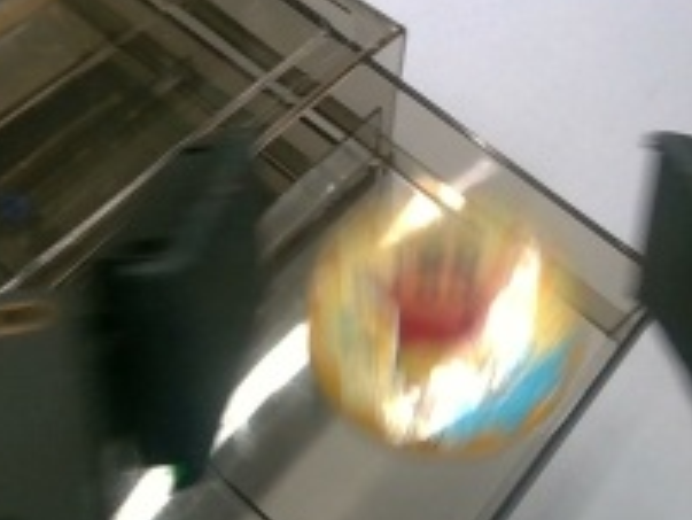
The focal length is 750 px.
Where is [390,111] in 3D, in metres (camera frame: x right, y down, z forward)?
(0.009, -0.030, 0.153)

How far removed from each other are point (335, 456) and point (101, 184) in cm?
11.4

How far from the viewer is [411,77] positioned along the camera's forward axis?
0.27 meters

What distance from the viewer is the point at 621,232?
0.24 m

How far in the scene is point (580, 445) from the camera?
8.19 inches

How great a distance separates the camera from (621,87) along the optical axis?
0.889ft

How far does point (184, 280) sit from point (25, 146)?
198mm

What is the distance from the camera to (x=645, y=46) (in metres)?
0.28

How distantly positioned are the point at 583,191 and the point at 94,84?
0.17 m

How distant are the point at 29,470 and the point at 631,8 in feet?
0.97

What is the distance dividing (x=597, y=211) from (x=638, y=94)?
5.6cm

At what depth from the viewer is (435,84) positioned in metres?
0.27

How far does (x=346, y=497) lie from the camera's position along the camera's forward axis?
0.20 meters

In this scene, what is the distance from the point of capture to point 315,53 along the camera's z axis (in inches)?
5.62

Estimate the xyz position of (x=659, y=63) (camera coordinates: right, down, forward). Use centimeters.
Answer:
(12.0, -7.5, 27.7)

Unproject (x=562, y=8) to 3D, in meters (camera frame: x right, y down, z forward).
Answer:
(0.086, -0.100, 0.290)

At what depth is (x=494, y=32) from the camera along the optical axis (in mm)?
283

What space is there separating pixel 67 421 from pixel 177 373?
1.6 centimetres
